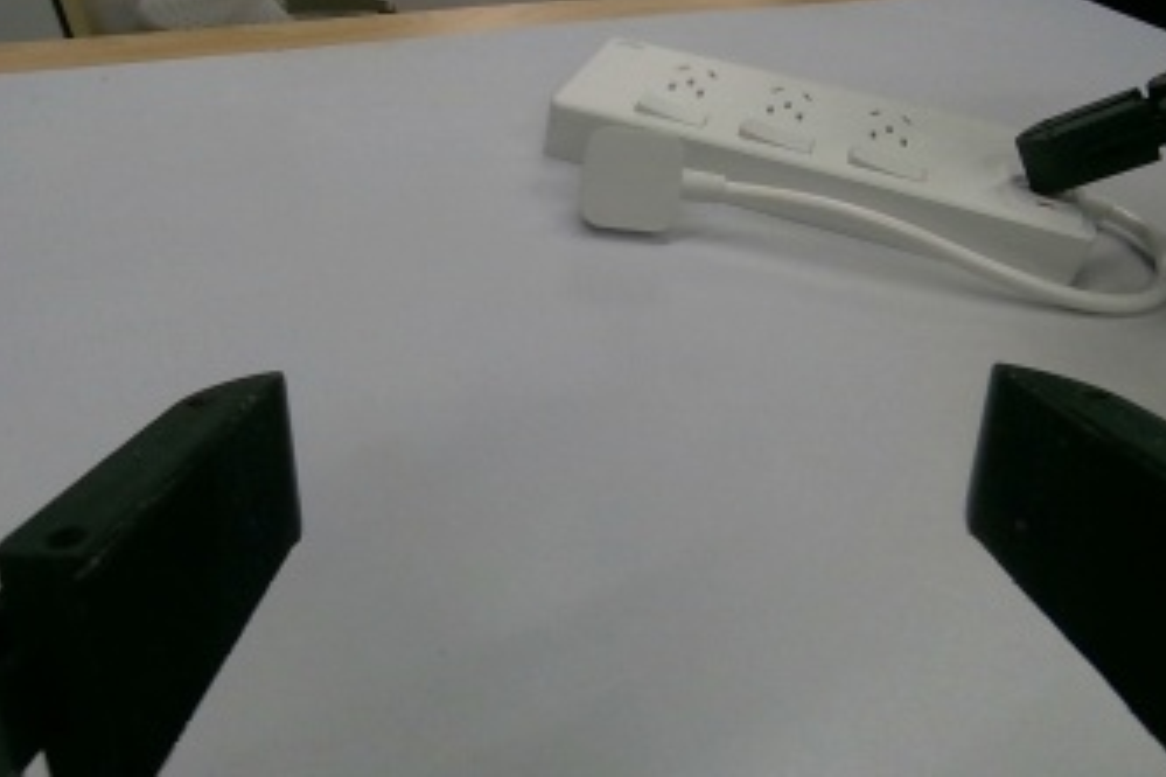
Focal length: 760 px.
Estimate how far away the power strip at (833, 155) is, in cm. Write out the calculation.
Real size ≈ 21.3 cm
Endpoints: (563, 88), (1089, 219)
Size in pixels = √((1089 - 563)² + (219 - 88)²) = 542 px
Distance = focal length × real size / size in pixels = 760 × 21.3 / 542 = 29.9 cm
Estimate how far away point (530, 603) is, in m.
0.17
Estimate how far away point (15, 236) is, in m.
0.26
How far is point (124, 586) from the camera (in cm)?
6.3
